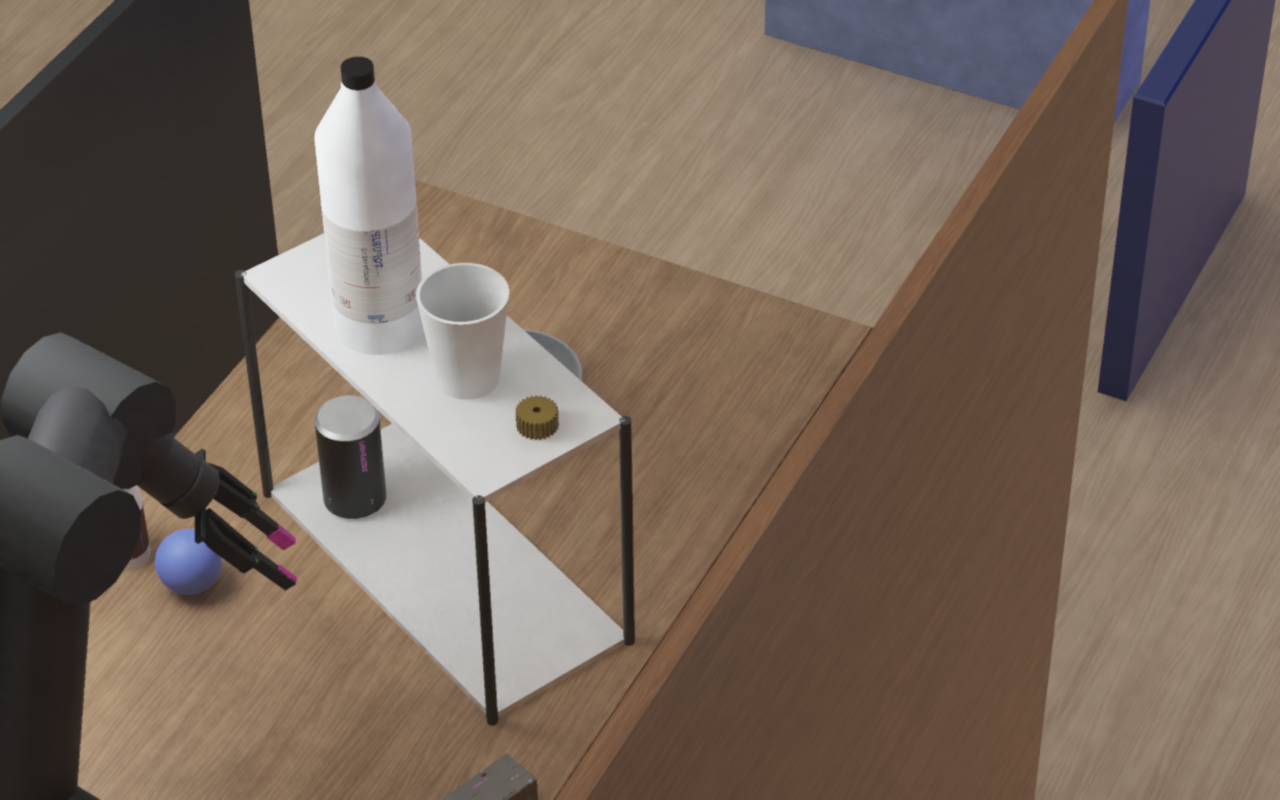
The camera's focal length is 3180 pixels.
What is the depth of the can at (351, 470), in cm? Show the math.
Actual size ≈ 13.3 cm
Opposite edges: (344, 396), (356, 519)
Size in pixels = √((356 - 344)² + (519 - 396)²) = 124 px
Distance from the camera = focal length · actual size / size in pixels = 3180 · 13.3 / 124 = 341.1 cm
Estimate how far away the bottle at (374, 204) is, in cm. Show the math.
Actual size ≈ 8.6 cm
Opposite edges: (322, 210), (415, 201)
Size in pixels = √((415 - 322)² + (210 - 201)²) = 93 px
Distance from the camera = focal length · actual size / size in pixels = 3180 · 8.6 / 93 = 294.1 cm
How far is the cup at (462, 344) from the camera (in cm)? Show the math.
Actual size ≈ 12.7 cm
Opposite edges: (462, 263), (462, 399)
Size in pixels = 399 - 263 = 136 px
Distance from the camera = focal length · actual size / size in pixels = 3180 · 12.7 / 136 = 297.0 cm
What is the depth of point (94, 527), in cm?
264.6
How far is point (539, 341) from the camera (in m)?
3.426
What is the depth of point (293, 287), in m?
3.108
